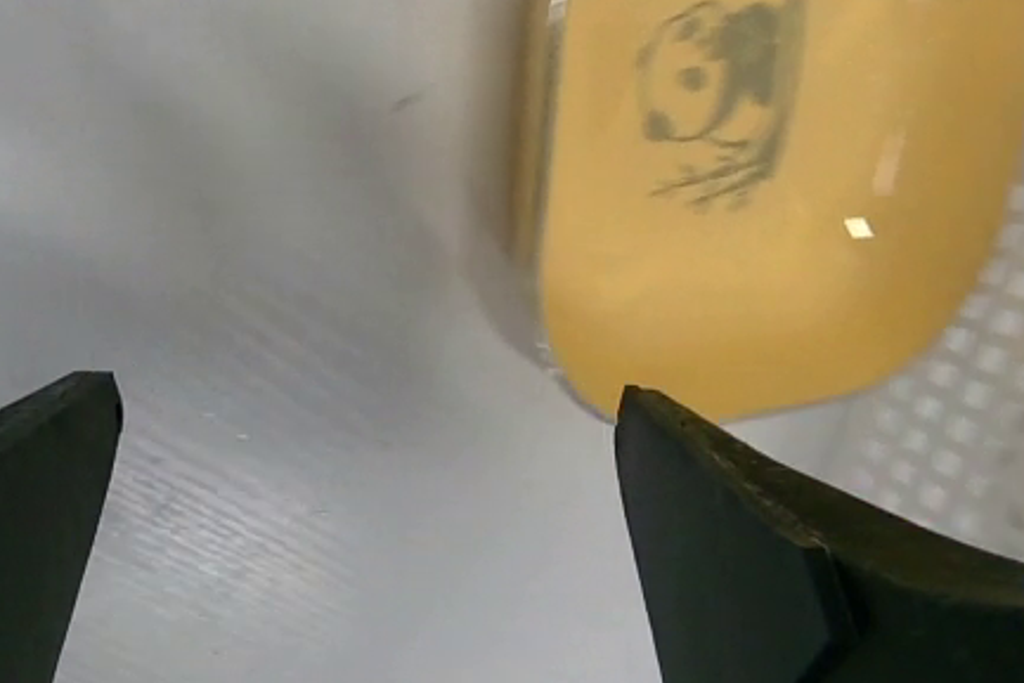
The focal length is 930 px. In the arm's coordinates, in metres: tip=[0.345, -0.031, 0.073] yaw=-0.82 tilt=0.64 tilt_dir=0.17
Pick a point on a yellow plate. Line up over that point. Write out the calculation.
Yellow plate: at (802, 79)
Going straight down, the gripper lands at: (257, 274)
Error right in the image ≈ 0.147 m
Error up in the image ≈ 0.037 m
Image right, in the arm's axes = (cos(yaw), sin(yaw)) = (cos(-0.82), sin(-0.82)) = (0.682, -0.731)
Image up, in the arm's axes = (-sin(yaw), cos(yaw)) = (0.731, 0.682)
Move = error right · image right + error up · image up = 0.147 · (0.682, -0.731) + 0.037 · (0.731, 0.682) = (0.127, -0.082) m
New position = tip + move = (0.345, -0.031) + (0.127, -0.082) = (0.472, -0.113) m
Length of the move = √(0.127² + (-0.082)²) = 0.151 m
Lined up already (within 0.02 m)? 0.151 ≥ 0.02, so no
